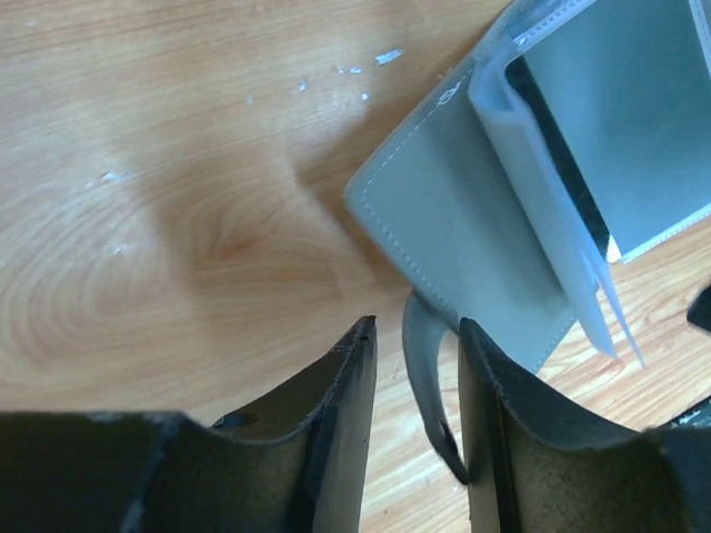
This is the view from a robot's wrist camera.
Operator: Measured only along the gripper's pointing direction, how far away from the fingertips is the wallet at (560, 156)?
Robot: Estimated 4.4cm.
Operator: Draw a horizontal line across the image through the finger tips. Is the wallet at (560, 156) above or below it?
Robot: In the image, the wallet at (560, 156) is above the finger tips.
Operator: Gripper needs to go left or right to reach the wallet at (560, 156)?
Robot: Right, no doubt.
